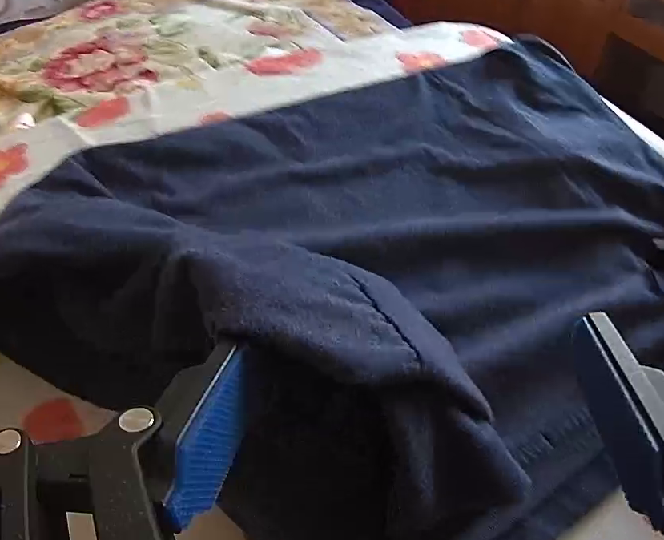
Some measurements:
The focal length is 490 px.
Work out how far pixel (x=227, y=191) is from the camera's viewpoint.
~11.9 in.

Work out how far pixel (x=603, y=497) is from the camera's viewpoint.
~7.1 in.

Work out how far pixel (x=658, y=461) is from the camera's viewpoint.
~2.4 in.

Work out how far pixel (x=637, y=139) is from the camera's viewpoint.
~12.6 in.

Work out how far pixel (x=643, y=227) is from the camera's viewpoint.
~10.3 in.

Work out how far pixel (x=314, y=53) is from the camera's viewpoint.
~17.1 in.

